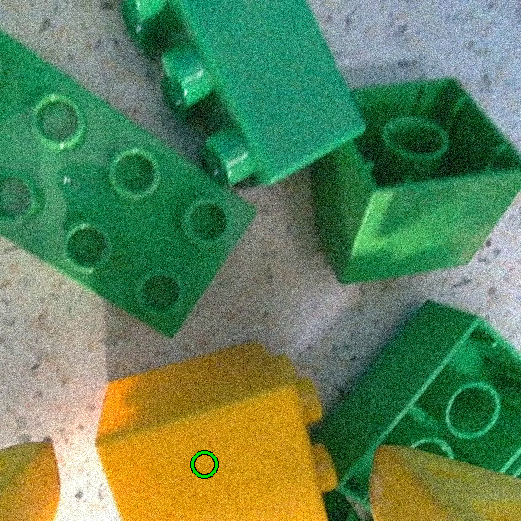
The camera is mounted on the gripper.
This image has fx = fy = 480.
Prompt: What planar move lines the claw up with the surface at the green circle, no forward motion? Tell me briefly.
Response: Adjust 2 millimeters to the left and 4 millimeters up.

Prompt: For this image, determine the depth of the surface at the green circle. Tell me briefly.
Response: Around 89 millimeters.

